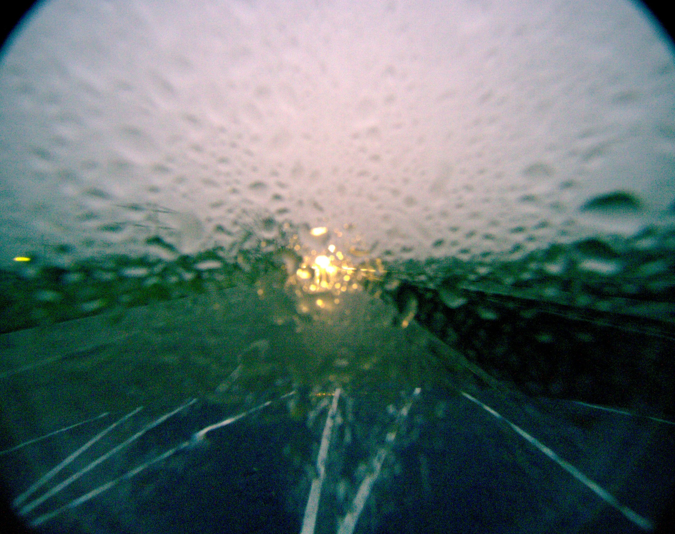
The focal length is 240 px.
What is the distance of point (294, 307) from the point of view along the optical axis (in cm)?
1005

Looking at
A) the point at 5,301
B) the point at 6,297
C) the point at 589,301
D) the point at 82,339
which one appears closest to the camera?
the point at 589,301

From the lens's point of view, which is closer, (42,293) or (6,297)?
(6,297)

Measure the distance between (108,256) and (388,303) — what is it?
63759 mm

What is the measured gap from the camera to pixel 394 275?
13.9 metres

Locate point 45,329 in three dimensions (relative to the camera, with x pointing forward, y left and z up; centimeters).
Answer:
(805, 995, -202)

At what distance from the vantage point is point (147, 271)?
5534 cm

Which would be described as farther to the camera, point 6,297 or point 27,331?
point 6,297

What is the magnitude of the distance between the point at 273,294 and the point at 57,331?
930 cm

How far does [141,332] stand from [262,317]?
345 centimetres

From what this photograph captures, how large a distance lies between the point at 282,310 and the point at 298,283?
16030 mm

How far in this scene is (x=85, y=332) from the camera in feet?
23.5

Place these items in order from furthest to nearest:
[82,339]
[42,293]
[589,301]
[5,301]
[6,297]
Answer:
[42,293] > [6,297] > [5,301] > [82,339] > [589,301]

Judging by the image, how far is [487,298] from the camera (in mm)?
6356

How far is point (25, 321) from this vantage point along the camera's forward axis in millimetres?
9755

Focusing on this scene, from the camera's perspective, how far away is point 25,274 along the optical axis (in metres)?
41.6

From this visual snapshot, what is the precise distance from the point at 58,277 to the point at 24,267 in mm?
9897

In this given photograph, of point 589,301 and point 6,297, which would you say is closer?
point 589,301

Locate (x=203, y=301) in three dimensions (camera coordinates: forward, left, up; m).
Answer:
(13.62, 7.79, -1.81)

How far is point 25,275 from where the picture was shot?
41427 millimetres

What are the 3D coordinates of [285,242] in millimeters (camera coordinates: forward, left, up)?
(53576, 12135, 6156)

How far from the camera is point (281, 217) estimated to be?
5522 centimetres

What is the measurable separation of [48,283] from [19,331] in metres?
48.4
